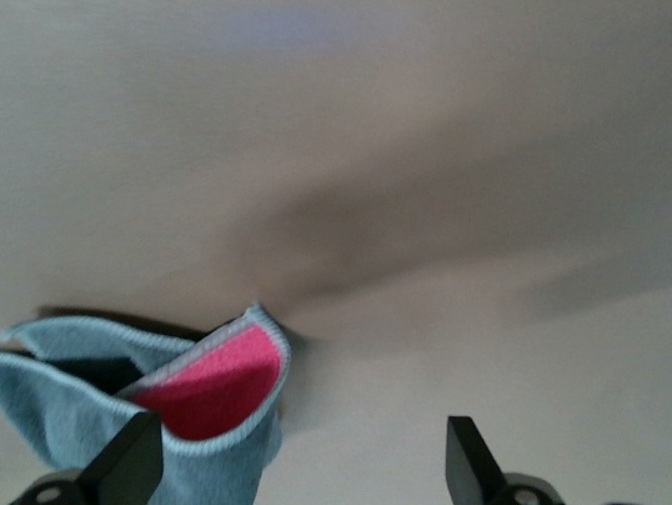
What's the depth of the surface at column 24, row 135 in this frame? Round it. 16cm
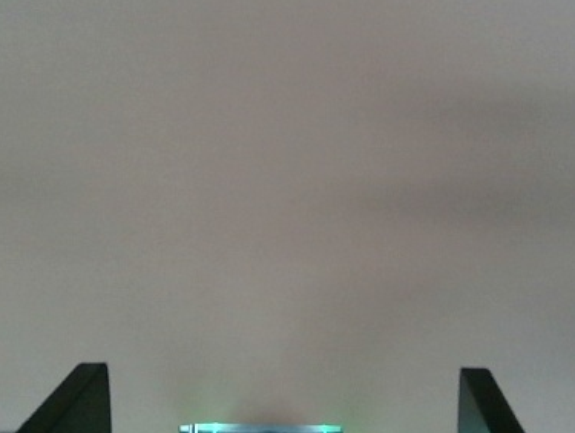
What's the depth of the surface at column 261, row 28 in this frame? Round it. 54cm
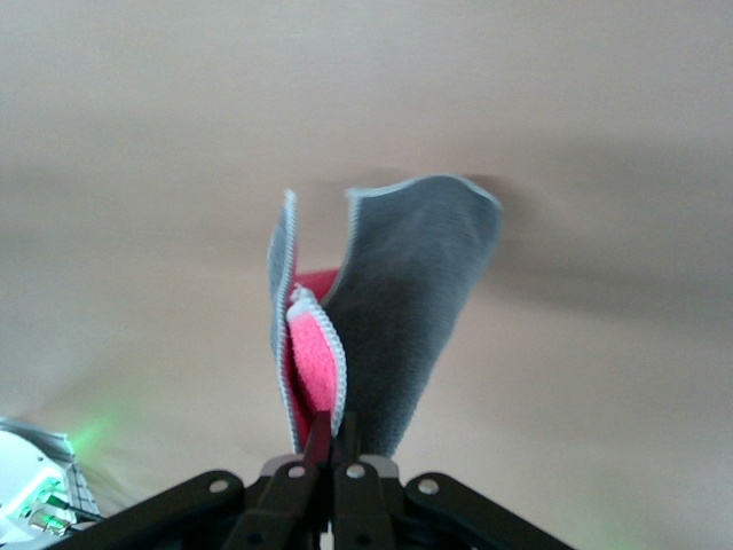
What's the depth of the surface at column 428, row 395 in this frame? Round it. 49cm
